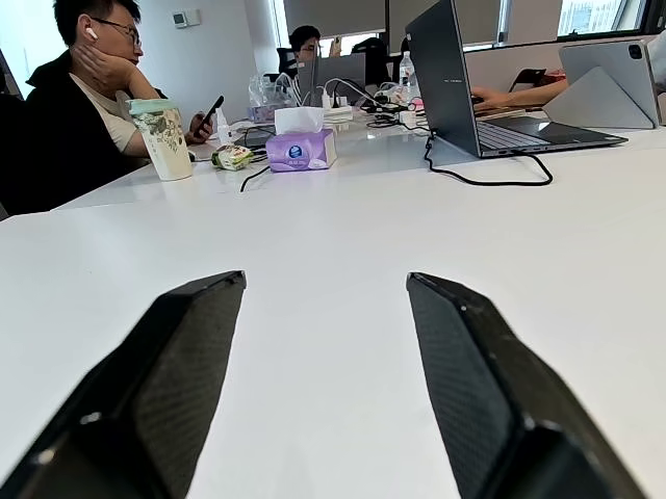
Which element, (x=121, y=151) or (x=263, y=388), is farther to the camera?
(x=121, y=151)

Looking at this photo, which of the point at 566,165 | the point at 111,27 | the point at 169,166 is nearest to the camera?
the point at 566,165

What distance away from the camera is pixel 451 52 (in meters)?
0.499

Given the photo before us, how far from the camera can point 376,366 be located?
0.197 meters

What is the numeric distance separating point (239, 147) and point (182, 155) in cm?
11.6

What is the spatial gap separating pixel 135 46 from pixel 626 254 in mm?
1226

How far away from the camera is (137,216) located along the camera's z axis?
1.607 ft

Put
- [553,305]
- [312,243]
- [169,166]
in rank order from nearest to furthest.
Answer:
1. [553,305]
2. [312,243]
3. [169,166]

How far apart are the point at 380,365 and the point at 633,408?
0.128m

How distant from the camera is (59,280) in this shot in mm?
343

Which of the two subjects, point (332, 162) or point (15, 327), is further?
point (332, 162)

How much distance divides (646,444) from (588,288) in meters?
0.126

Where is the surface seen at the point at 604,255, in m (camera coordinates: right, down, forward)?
(0.231, -0.010, 0.271)

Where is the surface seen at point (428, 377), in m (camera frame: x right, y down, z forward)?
(0.025, 0.030, 0.085)

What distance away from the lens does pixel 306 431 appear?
6.56 inches

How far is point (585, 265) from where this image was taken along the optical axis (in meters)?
0.261

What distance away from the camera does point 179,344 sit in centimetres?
6.2

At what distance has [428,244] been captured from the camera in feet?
1.055

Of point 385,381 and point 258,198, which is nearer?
point 385,381

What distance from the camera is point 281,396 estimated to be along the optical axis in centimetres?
18.6

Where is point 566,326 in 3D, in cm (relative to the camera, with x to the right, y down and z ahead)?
(15.1, 3.9, 20.7)

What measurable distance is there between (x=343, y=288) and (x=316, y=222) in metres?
0.151

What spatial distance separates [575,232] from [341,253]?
23.1 cm
